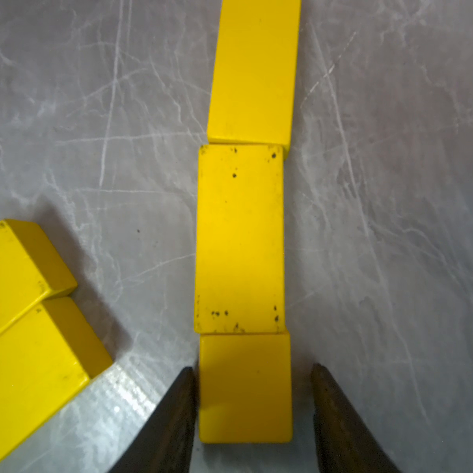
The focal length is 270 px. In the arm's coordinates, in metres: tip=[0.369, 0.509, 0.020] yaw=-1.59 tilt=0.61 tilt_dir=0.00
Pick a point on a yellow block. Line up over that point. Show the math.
Yellow block: pixel (12, 386)
Where the gripper would land: (257, 382)
Offset right in the image ≈ -0.080 m
Offset up in the image ≈ 0.001 m
Image right, in the arm's axes = (cos(yaw), sin(yaw)) = (cos(-1.59), sin(-1.59)) = (-0.019, -1.000)
Image up, in the arm's axes = (-sin(yaw), cos(yaw)) = (1.000, -0.019)
Move = offset right × image right + offset up × image up = -0.080 × (-0.019, -1.000) + 0.001 × (1.000, -0.019) = (0.003, 0.080) m
New position = tip + move = (0.369, 0.509) + (0.003, 0.080) = (0.372, 0.589) m
Distance to move = √(0.003² + 0.080²) = 0.080 m
Lined up before the move (within 0.02 m)? 0.080 ≥ 0.02, so no
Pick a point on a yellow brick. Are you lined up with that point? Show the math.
Yellow brick: pixel (257, 43)
Where the gripper would land: (257, 382)
Offset right in the image ≈ -0.001 m
Offset up in the image ≈ 0.118 m
Image right, in the arm's axes = (cos(yaw), sin(yaw)) = (cos(-1.59), sin(-1.59)) = (-0.019, -1.000)
Image up, in the arm's axes = (-sin(yaw), cos(yaw)) = (1.000, -0.019)
Move = offset right × image right + offset up × image up = -0.001 × (-0.019, -1.000) + 0.118 × (1.000, -0.019) = (0.118, -0.001) m
New position = tip + move = (0.369, 0.509) + (0.118, -0.001) = (0.487, 0.508) m
Distance to move = √(0.118² + (-0.001)²) = 0.118 m
Lined up (within 0.02 m)? 0.118 ≥ 0.02, so no
